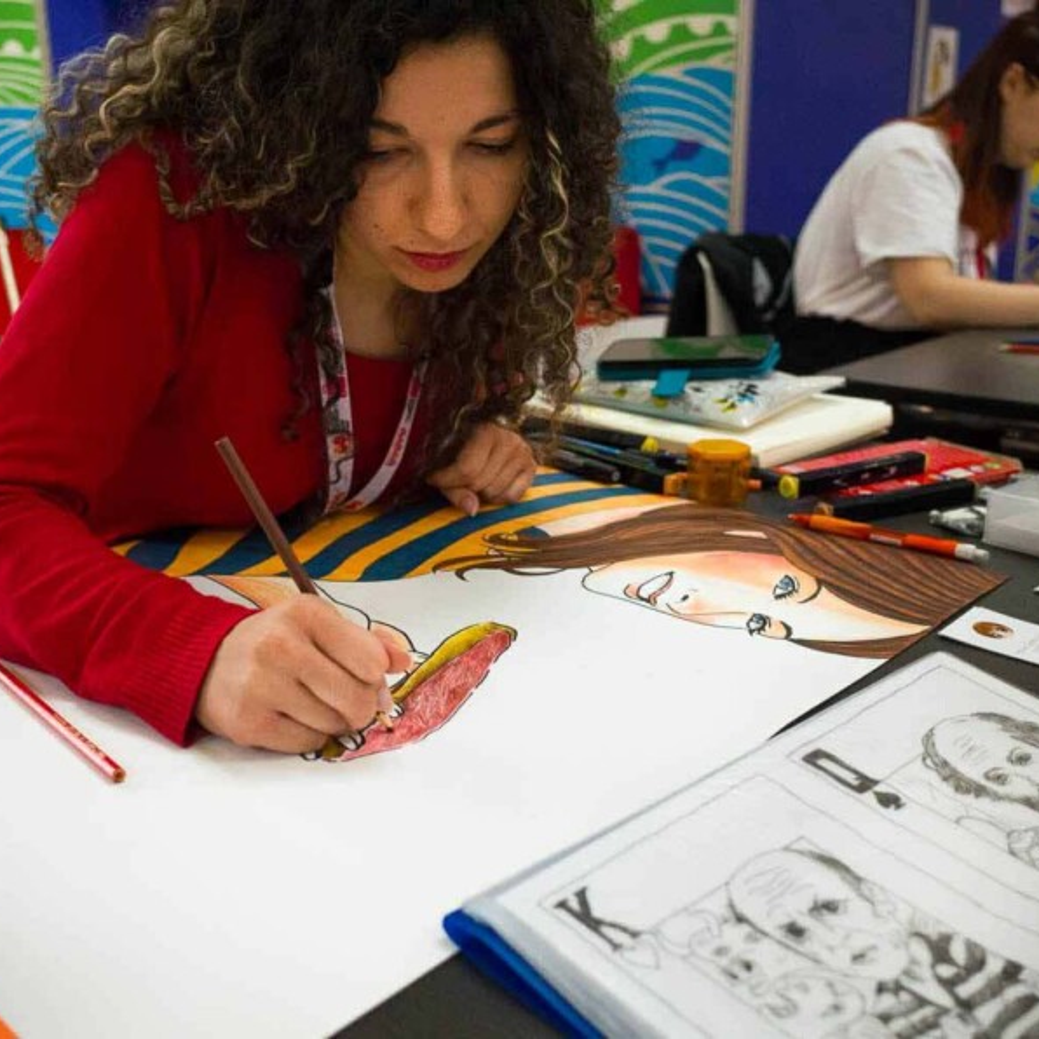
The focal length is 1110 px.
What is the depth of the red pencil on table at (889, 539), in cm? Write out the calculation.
Edge pixels: (790, 516), (988, 556)
True span across the line of sight ~ 16.6 cm
Span in pixels = sqrt((988 - 790)**2 + (556 - 516)**2) = 202 px
Depth = focal length * true span / span in pixels = 1110 * 16.6 / 202 = 91.2 cm
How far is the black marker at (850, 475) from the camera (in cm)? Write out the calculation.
Edge pixels: (775, 489), (926, 461)
True span across the line of sight ~ 14.4 cm
Span in pixels = sqrt((926 - 775)**2 + (489 - 461)**2) = 154 px
Depth = focal length * true span / span in pixels = 1110 * 14.4 / 154 = 103.8 cm
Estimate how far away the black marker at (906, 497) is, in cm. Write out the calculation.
Edge pixels: (819, 513), (978, 489)
True span across the line of sight ~ 14.5 cm
Span in pixels = sqrt((978 - 819)**2 + (513 - 489)**2) = 161 px
Depth = focal length * true span / span in pixels = 1110 * 14.5 / 161 = 100.0 cm
